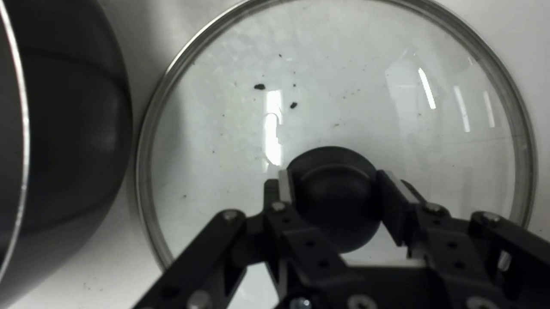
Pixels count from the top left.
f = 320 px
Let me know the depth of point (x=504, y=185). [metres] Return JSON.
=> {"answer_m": 0.204}
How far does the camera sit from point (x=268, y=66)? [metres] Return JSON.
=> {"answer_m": 0.203}
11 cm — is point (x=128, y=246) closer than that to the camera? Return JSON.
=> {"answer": false}
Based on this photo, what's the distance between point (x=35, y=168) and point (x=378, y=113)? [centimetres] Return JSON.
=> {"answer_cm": 17.9}
